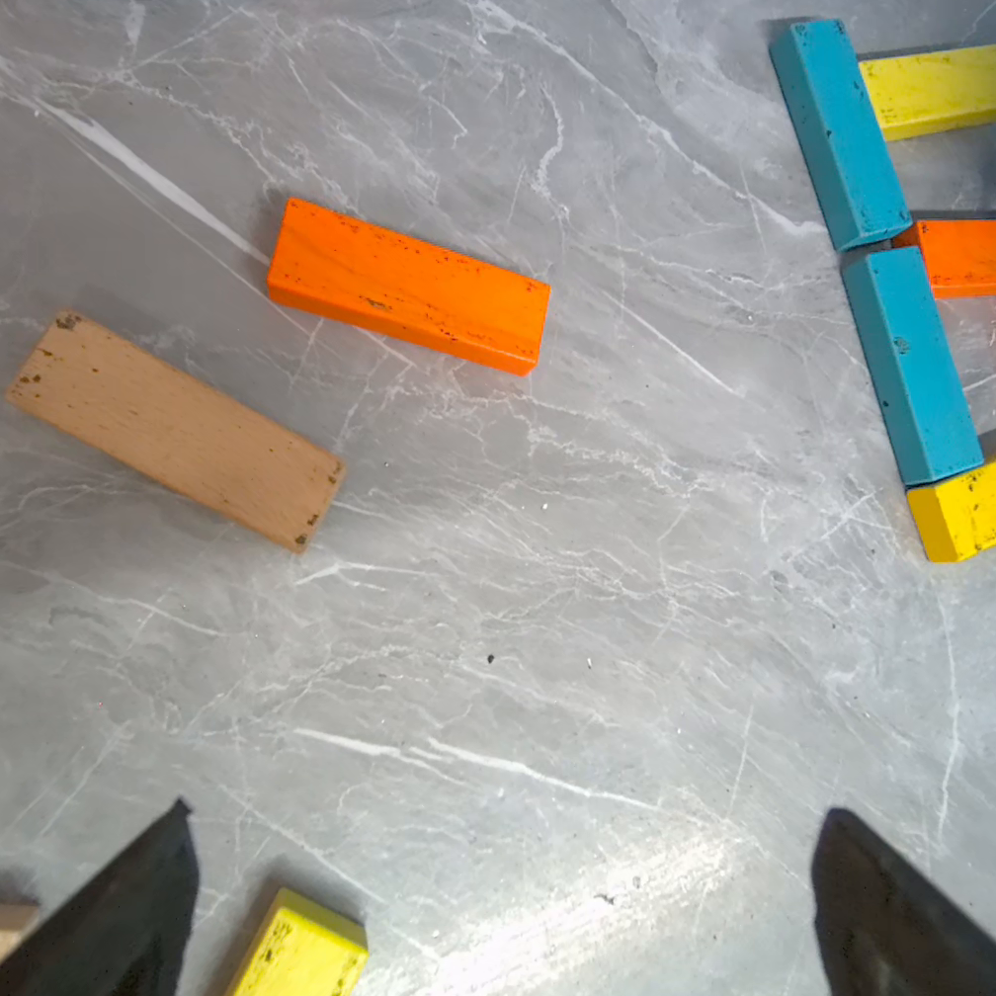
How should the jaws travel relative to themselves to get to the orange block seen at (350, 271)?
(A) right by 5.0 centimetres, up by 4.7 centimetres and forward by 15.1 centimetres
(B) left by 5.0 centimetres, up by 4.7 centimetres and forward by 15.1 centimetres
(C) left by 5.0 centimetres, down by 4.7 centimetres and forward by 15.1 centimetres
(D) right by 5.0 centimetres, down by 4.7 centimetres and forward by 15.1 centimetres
B
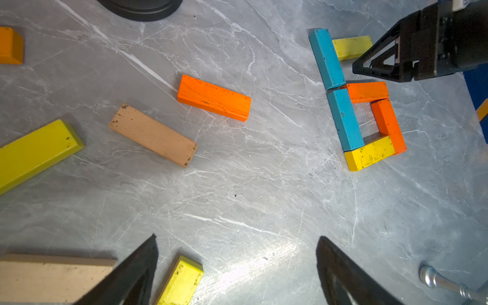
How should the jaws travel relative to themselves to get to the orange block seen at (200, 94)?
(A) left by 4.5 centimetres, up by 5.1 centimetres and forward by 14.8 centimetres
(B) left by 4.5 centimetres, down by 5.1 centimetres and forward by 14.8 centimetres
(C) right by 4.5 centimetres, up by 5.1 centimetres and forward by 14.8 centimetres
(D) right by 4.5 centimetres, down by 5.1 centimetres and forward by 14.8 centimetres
A
